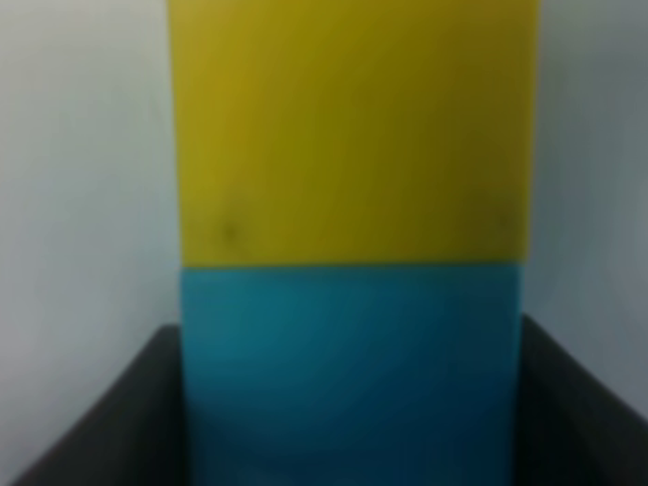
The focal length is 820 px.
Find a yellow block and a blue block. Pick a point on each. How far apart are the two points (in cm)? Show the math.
Yellow block: at (355, 82), depth ≈ 9.7 cm
Blue block: at (345, 364), depth ≈ 10.5 cm
Difference in the image plane ≈ 3.5 cm
Depth difference = 10.5 - 9.7 = 0.8 cm
Distance = √(difference in the image plane² + depth difference²) = √(3.5² + 0.8²) = 3.6 cm
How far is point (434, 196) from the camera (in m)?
0.100
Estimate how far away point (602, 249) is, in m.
0.130
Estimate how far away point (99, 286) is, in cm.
12.7
